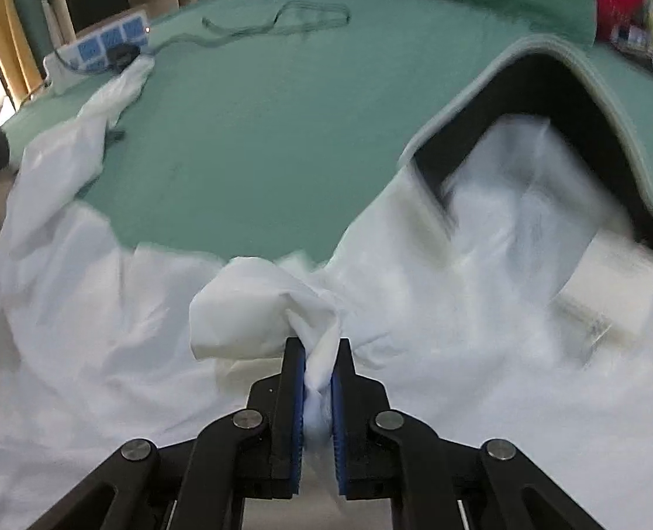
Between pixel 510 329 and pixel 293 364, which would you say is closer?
pixel 293 364

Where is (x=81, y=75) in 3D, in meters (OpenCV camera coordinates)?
(-0.381, -0.296, 0.409)

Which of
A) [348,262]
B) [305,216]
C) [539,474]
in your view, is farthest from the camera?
[305,216]

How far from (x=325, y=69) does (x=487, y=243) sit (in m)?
0.292

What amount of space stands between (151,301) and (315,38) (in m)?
0.442

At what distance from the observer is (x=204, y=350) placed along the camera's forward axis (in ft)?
0.420

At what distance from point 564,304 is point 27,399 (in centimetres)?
30.6

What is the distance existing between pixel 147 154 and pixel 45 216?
0.105 meters

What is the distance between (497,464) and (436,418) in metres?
0.090

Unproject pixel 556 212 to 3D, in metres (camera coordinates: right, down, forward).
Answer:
(0.171, -0.038, 0.227)

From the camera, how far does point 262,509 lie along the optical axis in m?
0.122

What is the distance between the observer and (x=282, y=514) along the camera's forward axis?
0.397 ft

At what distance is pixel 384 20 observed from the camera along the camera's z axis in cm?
51.5

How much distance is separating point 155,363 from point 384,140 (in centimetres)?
23.0

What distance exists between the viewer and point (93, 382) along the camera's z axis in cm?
14.9

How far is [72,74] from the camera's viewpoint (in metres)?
0.396

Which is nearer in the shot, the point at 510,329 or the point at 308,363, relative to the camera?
the point at 308,363

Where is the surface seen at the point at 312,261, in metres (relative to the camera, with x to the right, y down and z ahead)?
(-0.008, -0.002, 0.203)

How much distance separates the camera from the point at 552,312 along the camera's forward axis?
0.167 meters

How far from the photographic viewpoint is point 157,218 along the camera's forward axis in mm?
227

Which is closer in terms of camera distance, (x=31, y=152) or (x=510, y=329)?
(x=510, y=329)

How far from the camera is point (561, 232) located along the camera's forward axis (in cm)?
21.5

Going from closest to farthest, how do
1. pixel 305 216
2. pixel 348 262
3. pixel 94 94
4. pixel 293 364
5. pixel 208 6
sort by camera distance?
pixel 293 364, pixel 348 262, pixel 305 216, pixel 94 94, pixel 208 6
